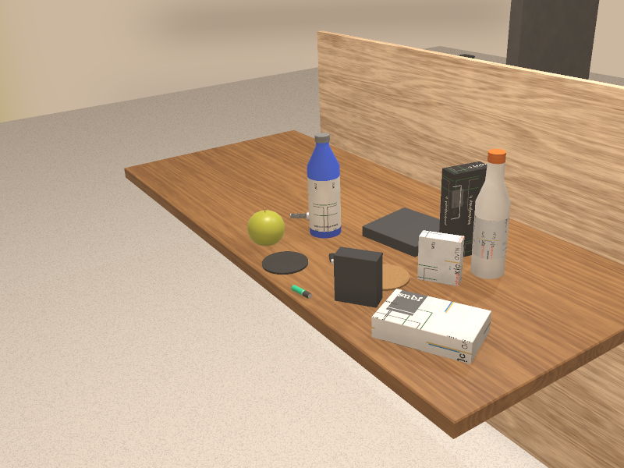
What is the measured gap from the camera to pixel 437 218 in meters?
1.460

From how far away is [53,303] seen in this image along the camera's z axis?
255.6cm

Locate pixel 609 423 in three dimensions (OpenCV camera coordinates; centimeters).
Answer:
(66.9, 42.5, 150.4)

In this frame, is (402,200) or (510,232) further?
(402,200)

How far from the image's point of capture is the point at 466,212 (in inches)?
49.16

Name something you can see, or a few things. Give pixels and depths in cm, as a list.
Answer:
- box [358, 276]: 112.2 cm
- bottle [491, 221]: 116.1 cm
- coaster [285, 263]: 128.8 cm

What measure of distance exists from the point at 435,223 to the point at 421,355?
1.418 feet

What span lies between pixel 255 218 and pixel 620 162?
0.725 meters

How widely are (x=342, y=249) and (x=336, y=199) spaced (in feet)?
0.795

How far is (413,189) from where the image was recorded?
5.296ft

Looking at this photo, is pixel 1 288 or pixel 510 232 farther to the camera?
pixel 1 288

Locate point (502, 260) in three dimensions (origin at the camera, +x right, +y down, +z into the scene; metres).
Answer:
(0.343, 0.048, 1.202)

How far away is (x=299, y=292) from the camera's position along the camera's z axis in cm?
118.0

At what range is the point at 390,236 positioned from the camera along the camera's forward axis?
1331mm

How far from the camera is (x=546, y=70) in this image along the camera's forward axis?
8.062ft

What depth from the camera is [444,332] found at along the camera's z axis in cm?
99.3

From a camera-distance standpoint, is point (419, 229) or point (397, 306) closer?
point (397, 306)

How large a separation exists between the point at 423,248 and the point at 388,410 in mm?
888
